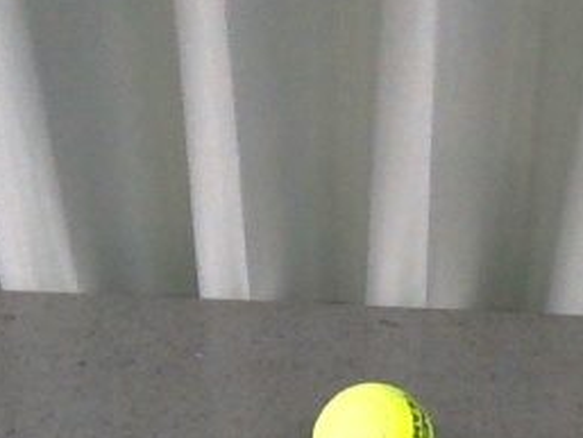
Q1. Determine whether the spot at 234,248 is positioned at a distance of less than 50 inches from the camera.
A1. Yes.

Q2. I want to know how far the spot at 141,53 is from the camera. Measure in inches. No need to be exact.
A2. I'd say 26 inches.

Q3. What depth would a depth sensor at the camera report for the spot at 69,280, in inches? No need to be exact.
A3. Its depth is about 28 inches.

